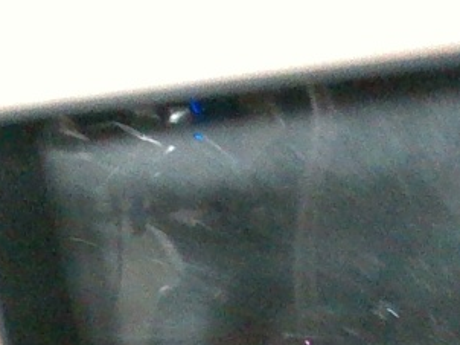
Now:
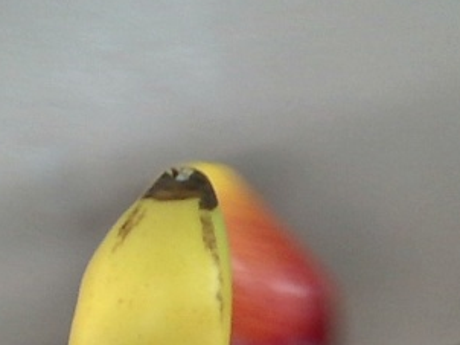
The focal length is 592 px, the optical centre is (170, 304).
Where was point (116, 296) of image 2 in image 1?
out of view
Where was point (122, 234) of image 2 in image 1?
out of view
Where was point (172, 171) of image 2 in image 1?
out of view
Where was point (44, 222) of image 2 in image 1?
out of view
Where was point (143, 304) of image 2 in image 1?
out of view
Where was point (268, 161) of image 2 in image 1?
out of view
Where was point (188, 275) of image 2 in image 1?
out of view
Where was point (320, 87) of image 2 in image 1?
out of view
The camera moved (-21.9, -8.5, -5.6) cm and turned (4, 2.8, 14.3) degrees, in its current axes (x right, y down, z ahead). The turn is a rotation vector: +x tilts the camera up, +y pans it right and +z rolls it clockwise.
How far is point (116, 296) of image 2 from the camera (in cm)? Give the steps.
Same point in image 1: out of view, so can't triangulate
Depth by eye ≈ 12.0 cm
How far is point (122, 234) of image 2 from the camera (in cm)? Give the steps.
Same point in image 1: out of view, so can't triangulate
Depth by eye ≈ 12.9 cm
